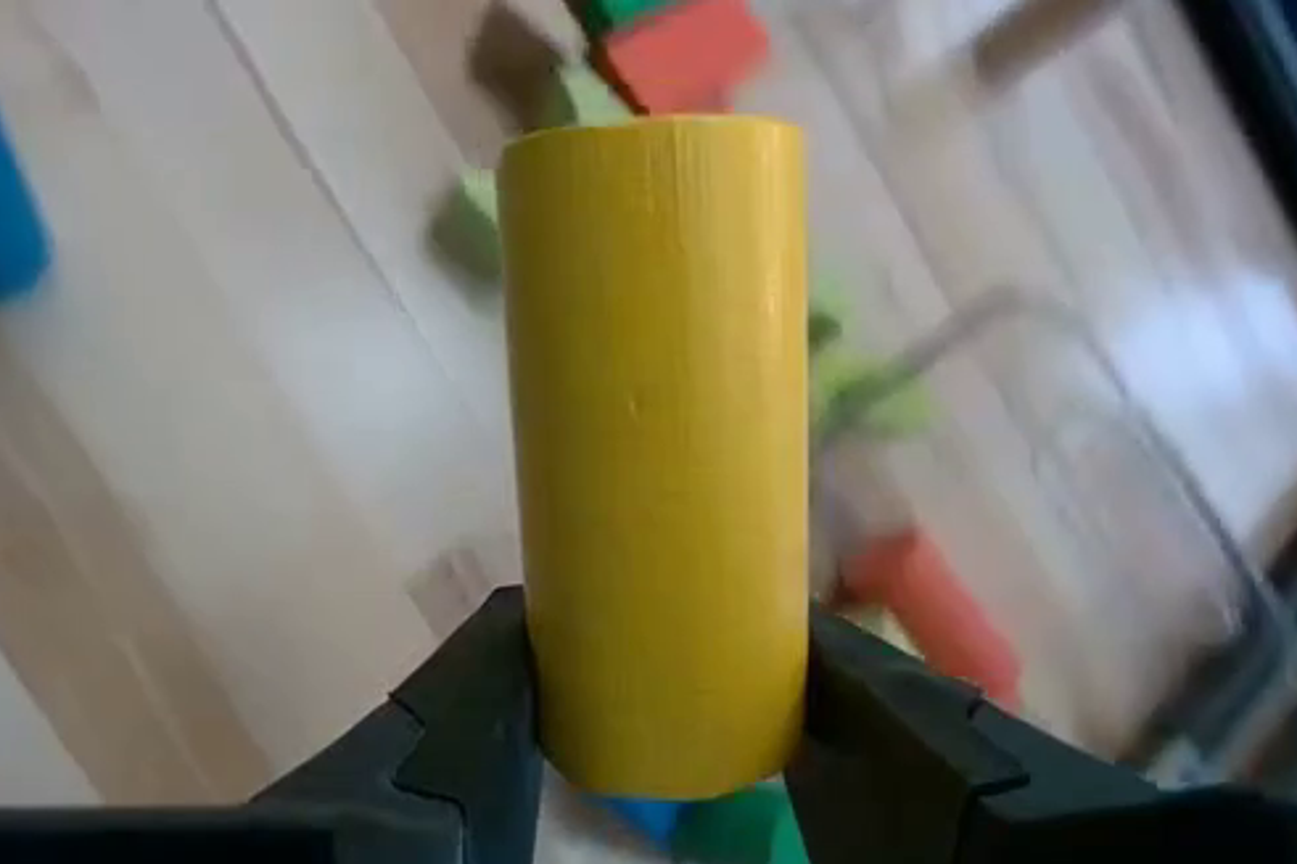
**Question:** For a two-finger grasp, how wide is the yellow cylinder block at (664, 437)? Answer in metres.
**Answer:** Around 0.028 m across.

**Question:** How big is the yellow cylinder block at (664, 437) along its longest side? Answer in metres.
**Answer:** It's 0.062 m long.

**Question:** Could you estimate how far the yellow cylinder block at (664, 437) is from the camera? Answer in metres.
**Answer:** Roughly 0.077 m.

